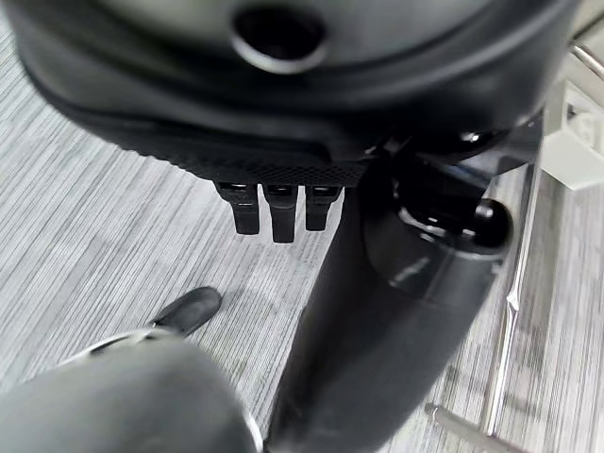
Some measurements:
How much deeper does the point at x=208, y=235 sit in the image than the point at x=166, y=138? [cm]

54.5 centimetres

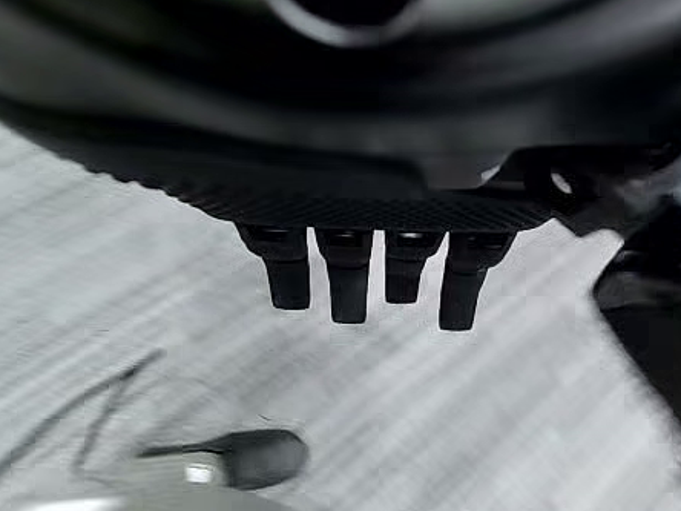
How much deeper does the point at x=520, y=310 sit in the image than the point at x=586, y=106? [cm]

61.3 centimetres

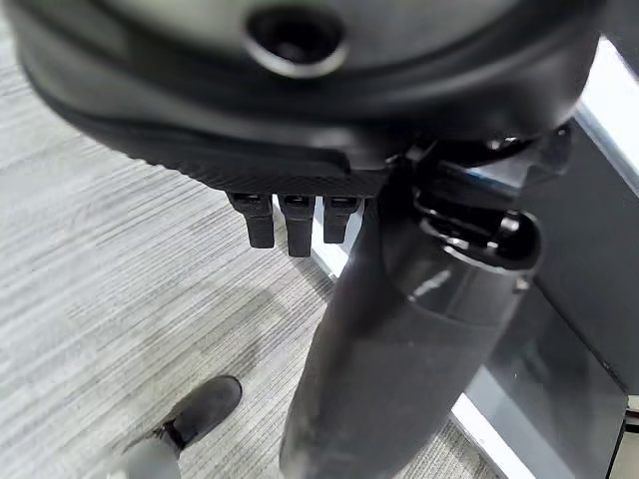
How much deeper does the point at x=232, y=381 sit in the image than the point at x=356, y=323? [cm]

45.7 centimetres

